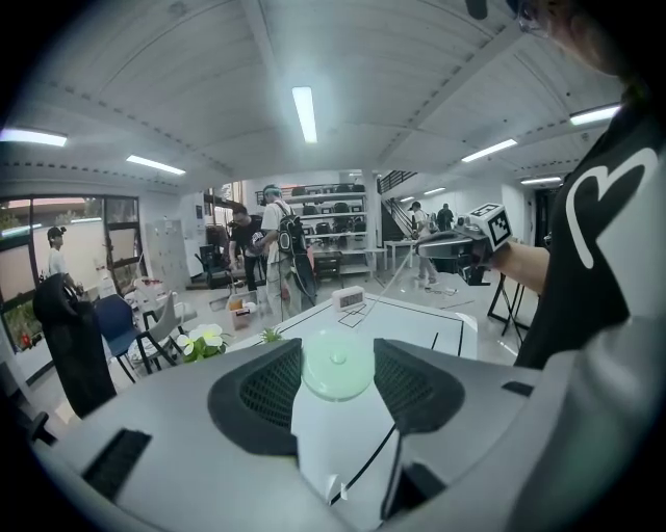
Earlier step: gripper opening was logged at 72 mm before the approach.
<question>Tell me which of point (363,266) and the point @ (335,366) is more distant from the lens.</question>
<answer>Point (363,266)</answer>
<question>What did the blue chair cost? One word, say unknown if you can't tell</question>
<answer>Unknown</answer>
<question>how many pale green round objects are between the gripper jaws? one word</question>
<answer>One</answer>
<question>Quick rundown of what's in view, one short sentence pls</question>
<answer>A gripper at a white table with a pale green round object, plus people, chairs, shelves and a white flower.</answer>
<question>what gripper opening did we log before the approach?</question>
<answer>72 mm</answer>
